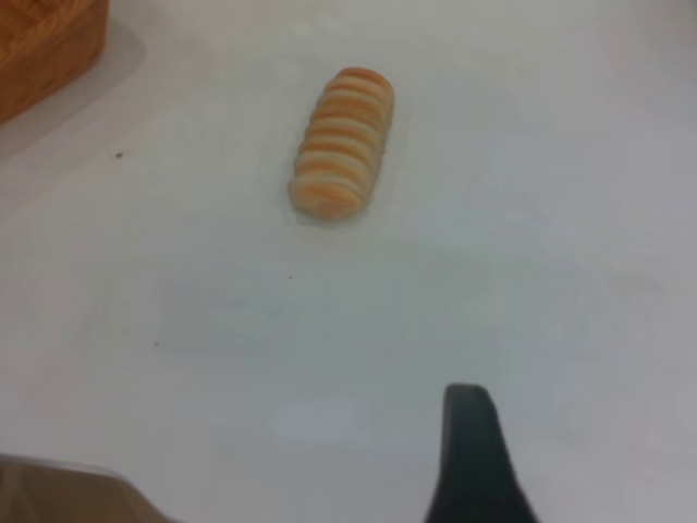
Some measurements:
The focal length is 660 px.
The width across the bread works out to sixty-four millimetres.
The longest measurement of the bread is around one hundred twenty-seven millimetres.
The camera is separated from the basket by four hundred ninety-nine millimetres.
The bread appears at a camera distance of five hundred one millimetres.
